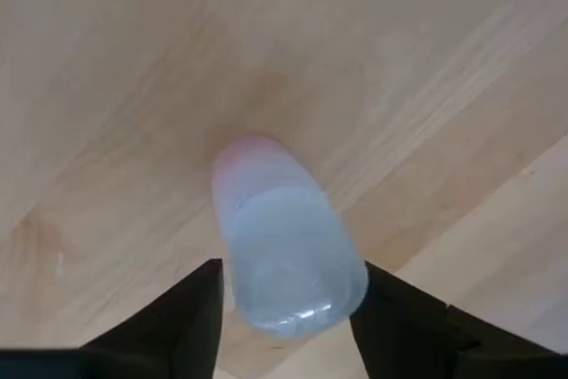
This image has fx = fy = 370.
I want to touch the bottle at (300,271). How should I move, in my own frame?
Right: 0 inches, up: 1 inch and back: 1 inch.

